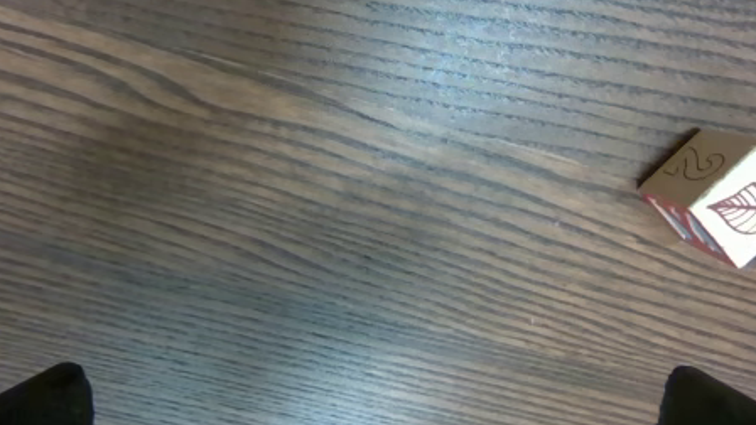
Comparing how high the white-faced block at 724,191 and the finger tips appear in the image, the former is higher.
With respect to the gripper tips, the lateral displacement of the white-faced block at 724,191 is 108 millimeters right.
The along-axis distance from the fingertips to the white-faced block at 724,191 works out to 78 millimeters.
